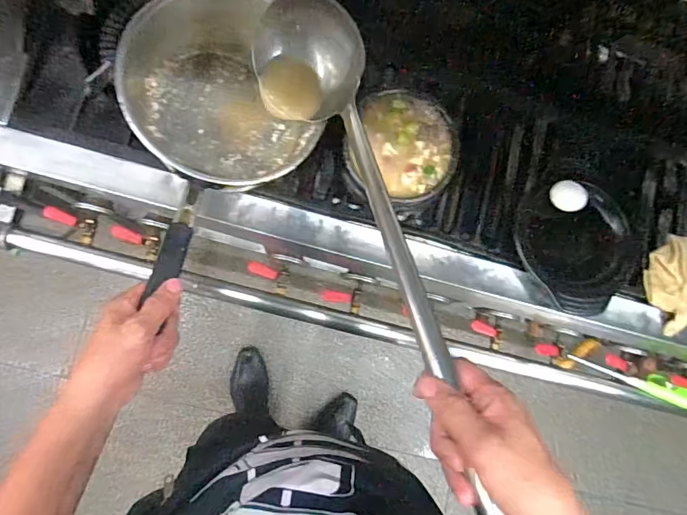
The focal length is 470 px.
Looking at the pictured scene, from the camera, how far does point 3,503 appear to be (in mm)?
357

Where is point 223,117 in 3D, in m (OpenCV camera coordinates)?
(-0.163, -0.190, 0.634)

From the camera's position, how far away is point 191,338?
132.4 centimetres

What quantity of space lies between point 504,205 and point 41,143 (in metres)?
0.653

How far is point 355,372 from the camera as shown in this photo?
4.508ft

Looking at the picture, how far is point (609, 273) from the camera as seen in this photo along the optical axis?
0.692m

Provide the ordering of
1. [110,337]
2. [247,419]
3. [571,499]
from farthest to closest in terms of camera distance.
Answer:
[247,419] > [110,337] > [571,499]

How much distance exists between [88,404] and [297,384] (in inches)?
39.61

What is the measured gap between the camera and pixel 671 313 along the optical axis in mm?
704

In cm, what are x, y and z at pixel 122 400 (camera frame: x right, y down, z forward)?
(-20.6, 13.4, 42.1)

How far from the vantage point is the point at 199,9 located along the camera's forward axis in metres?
0.599

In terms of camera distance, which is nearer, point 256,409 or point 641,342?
point 641,342

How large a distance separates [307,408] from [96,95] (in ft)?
3.333

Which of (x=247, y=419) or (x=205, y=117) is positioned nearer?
(x=205, y=117)

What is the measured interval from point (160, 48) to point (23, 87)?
20.1 centimetres

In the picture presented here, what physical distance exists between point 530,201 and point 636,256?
17.9 centimetres

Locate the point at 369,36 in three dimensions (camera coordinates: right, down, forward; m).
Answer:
(0.040, -0.352, 0.759)

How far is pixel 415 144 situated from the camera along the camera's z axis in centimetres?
61.4

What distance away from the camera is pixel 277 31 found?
508mm

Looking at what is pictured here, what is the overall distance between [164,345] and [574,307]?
0.556 m

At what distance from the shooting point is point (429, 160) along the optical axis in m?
0.615

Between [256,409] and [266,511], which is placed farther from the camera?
[256,409]

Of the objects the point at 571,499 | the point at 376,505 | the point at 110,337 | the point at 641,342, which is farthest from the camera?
the point at 641,342
